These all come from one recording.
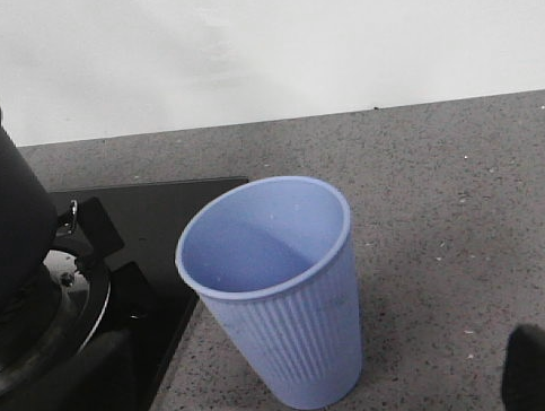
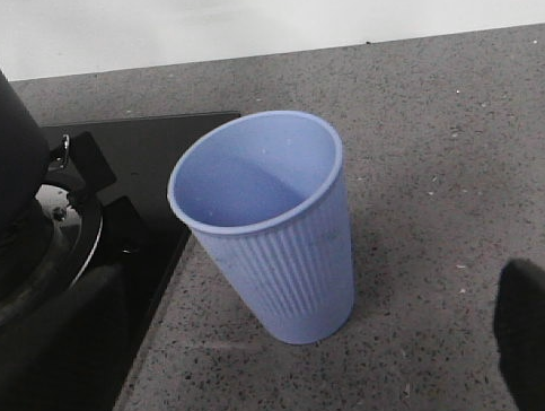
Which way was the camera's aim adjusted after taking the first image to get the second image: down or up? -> down
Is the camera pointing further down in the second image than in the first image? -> yes
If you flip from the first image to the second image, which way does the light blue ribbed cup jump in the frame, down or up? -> up
